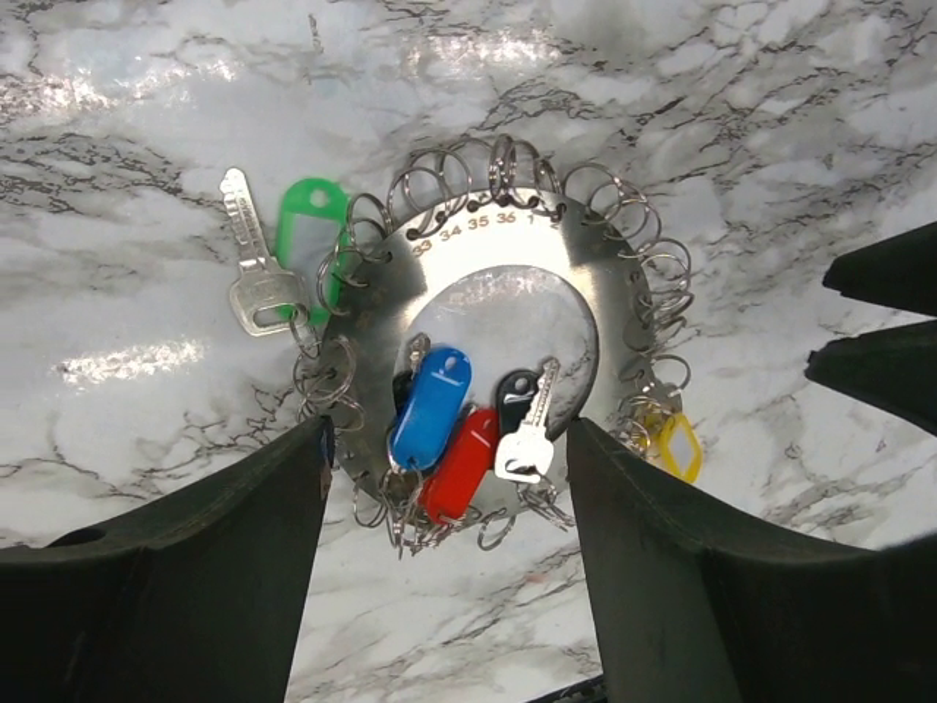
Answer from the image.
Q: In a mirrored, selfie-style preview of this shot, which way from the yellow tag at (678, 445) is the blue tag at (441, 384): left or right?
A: right
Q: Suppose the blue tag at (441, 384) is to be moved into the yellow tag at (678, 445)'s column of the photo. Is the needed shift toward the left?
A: no
